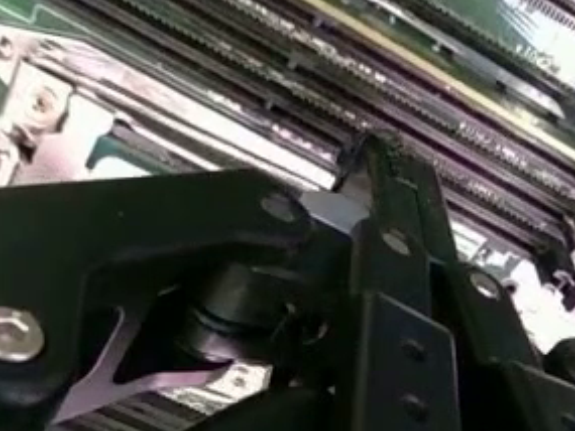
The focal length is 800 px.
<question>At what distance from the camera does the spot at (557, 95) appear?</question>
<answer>About 155 millimetres.</answer>
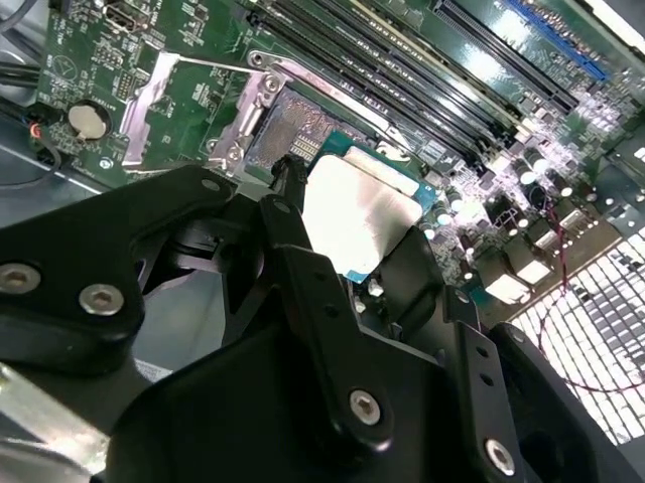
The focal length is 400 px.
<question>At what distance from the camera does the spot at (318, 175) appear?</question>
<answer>About 142 millimetres.</answer>
